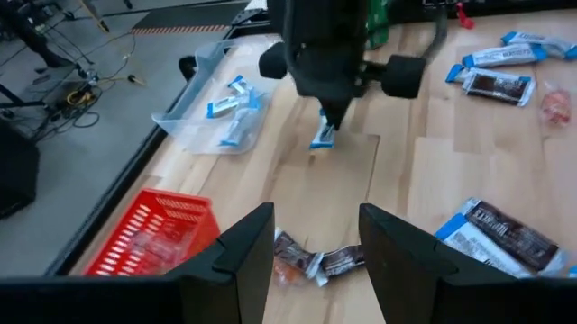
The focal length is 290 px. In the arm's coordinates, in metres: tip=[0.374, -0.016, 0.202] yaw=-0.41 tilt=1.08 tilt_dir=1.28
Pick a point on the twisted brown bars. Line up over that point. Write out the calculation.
Twisted brown bars: at (310, 261)
Spot straight below the gripper: below the picture
Gap right in the picture ≈ -0.033 m
Gap up in the picture ≈ 0.062 m
Picture right, in the arm's axes = (cos(yaw), sin(yaw)) = (cos(-0.41), sin(-0.41)) = (0.917, -0.399)
Picture up, in the arm's axes = (-sin(yaw), cos(yaw)) = (0.399, 0.917)
Move = gap right × picture right + gap up × picture up = -0.033 × (0.917, -0.399) + 0.062 × (0.399, 0.917) = (-0.006, 0.070) m
New position = tip + move = (0.374, -0.016) + (-0.006, 0.070) = (0.368, 0.054) m
Distance to move = √((-0.006)² + 0.070²) = 0.070 m
Lined up to begin with (within 0.02 m)? 0.070 ≥ 0.02, so no
